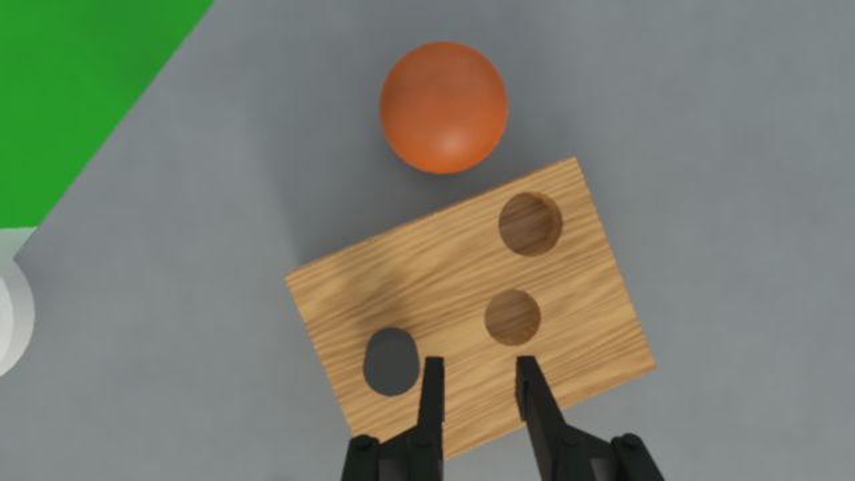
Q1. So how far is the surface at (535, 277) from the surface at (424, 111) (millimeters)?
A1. around 101 mm

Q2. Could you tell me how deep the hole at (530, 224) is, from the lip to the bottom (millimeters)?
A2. around 20 mm

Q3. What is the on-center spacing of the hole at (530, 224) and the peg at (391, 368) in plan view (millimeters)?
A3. around 97 mm

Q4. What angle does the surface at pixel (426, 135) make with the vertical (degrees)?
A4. around 52°

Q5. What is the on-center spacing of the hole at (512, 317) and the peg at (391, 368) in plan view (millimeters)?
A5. around 65 mm

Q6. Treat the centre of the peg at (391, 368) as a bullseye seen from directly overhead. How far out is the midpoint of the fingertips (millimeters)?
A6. around 34 mm

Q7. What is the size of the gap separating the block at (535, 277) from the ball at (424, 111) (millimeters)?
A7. around 15 mm

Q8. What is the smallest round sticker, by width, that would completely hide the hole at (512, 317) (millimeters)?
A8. around 30 mm

